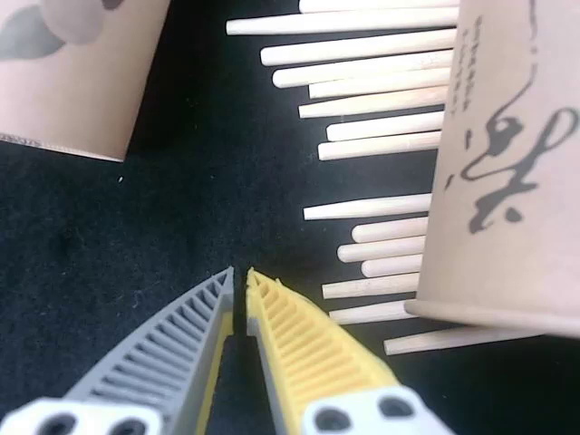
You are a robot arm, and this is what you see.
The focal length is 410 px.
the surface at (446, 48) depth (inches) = 5.3
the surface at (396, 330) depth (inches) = 5.2
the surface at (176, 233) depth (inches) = 5.4
